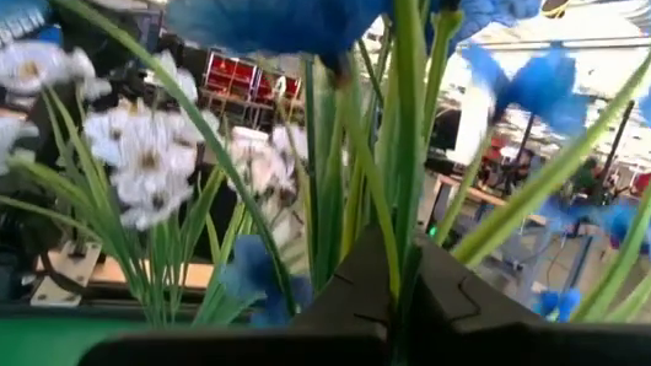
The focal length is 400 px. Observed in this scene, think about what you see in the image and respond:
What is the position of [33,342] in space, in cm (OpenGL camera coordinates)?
(-33.0, -18.0, -46.0)

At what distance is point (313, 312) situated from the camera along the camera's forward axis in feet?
0.20

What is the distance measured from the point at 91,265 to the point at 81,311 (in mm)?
99

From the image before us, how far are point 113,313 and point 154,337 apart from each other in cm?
58.4

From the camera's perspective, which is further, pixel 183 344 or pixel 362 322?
pixel 362 322

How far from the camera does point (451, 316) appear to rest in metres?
0.06

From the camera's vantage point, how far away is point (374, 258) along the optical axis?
8.1 cm

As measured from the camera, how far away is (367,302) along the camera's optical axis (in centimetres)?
6.4

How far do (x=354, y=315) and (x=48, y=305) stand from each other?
57.5cm

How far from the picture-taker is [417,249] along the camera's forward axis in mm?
85

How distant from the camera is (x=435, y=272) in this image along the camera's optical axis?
0.07 m

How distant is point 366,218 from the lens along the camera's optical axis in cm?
9.9

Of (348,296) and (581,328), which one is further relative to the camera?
(348,296)

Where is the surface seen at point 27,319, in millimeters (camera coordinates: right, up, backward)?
(-358, -165, -489)

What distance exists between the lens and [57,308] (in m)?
0.51
